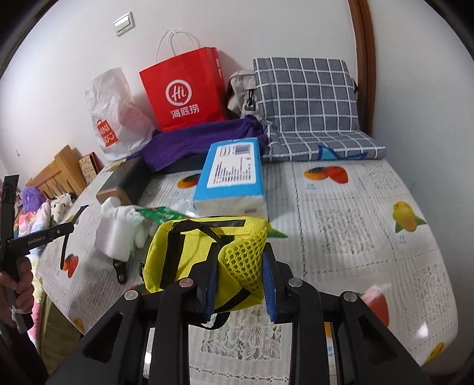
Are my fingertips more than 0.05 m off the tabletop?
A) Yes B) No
A
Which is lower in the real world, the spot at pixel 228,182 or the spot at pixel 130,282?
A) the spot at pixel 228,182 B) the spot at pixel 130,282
B
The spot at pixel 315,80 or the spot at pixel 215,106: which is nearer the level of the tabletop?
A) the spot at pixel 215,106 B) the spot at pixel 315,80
A
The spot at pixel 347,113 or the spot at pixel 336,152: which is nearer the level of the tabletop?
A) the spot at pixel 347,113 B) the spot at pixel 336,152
B
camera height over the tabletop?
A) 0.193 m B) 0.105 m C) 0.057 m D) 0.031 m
A
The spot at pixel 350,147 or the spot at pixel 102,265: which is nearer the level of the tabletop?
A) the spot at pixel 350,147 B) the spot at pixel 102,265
B
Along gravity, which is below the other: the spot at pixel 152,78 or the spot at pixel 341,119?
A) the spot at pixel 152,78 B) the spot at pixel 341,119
B
